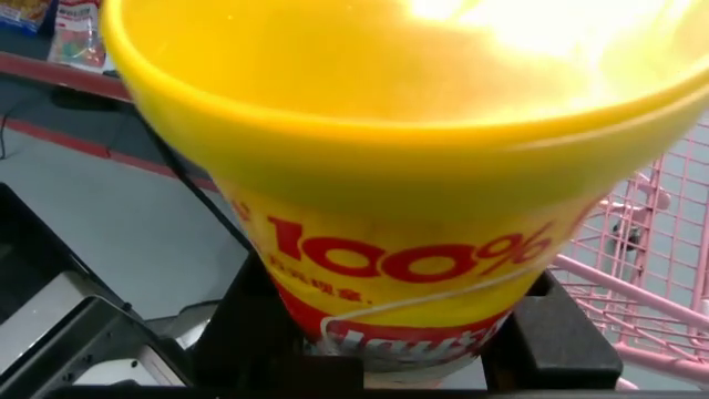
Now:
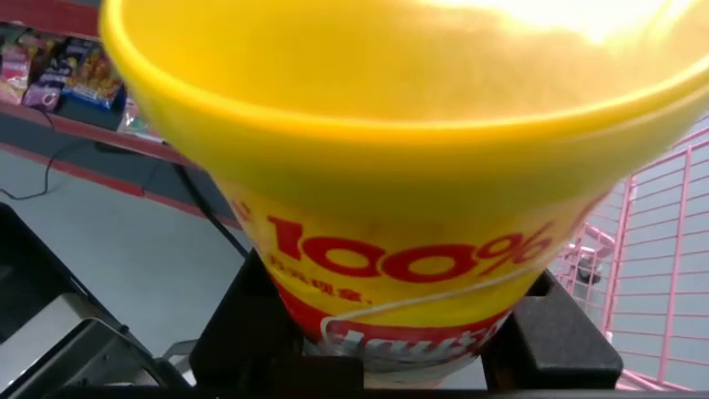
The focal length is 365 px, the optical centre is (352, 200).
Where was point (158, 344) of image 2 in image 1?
hidden
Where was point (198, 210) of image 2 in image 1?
[170, 170]
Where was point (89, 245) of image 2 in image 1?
[51, 215]
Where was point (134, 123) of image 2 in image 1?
[67, 50]
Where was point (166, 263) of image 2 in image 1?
[137, 233]
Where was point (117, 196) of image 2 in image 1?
[82, 160]
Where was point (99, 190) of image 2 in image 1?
[61, 153]
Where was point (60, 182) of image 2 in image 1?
[21, 145]
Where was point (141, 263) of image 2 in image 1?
[109, 234]
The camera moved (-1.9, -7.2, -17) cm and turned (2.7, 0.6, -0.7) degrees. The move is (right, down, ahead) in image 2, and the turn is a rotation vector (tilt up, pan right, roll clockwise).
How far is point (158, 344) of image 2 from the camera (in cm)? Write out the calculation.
In image 1: hidden, so can't triangulate
Depth: about 116.9 cm
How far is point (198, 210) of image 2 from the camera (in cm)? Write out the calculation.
In image 1: (170, 170)
Lens distortion: small
With the camera's turn undone = (170, 170) rotated by (-2.7, -0.6, 0.7) degrees = (166, 185)
Shift in x = 166 - 198 = -32 px
Pixels from centre = 166 - 352 = -186 px
Depth = (focal length * move right - pixels from centre * move ahead) / shift = (365 * (-1.9) - (-186) * (-17)) / (-32) = (-693.5 - 3162) / (-32) = -3855.5 / (-32) = 120.5 cm
